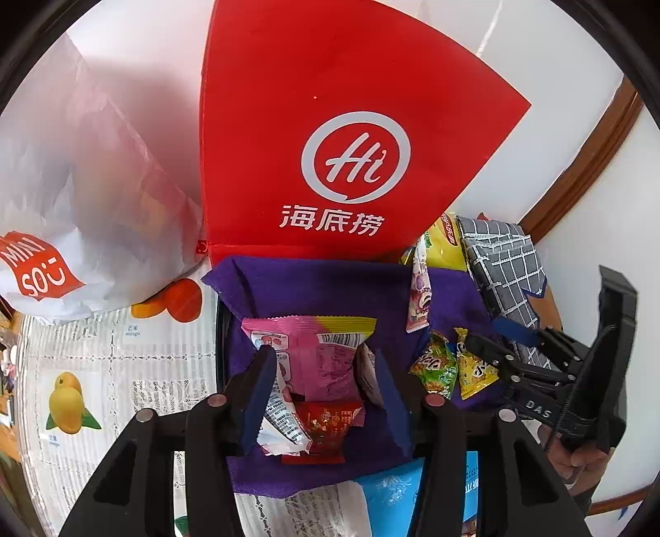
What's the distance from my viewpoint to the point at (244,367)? 19.7 cm.
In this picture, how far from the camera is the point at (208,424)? 6.3 cm.
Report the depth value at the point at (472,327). 30.6 cm.
